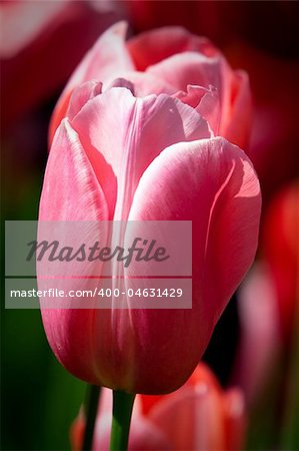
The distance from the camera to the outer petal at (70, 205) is 282 millimeters.
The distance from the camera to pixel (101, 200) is 282 millimeters.
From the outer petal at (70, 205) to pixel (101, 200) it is 7 millimeters.
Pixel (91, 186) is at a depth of 280 millimeters.
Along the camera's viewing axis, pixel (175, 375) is 284 millimeters out.
